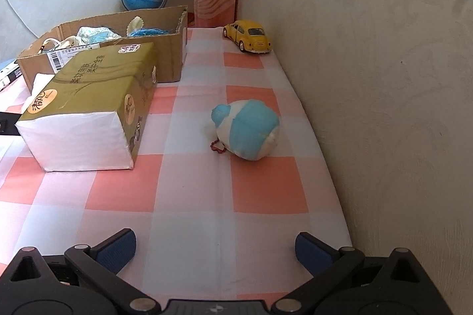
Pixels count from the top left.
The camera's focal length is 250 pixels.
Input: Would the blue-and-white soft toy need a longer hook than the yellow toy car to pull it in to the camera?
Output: no
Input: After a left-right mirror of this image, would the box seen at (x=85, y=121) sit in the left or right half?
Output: right
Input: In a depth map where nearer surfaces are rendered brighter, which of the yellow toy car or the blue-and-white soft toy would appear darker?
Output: the yellow toy car
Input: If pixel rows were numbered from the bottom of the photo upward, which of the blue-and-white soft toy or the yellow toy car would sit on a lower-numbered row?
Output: the blue-and-white soft toy
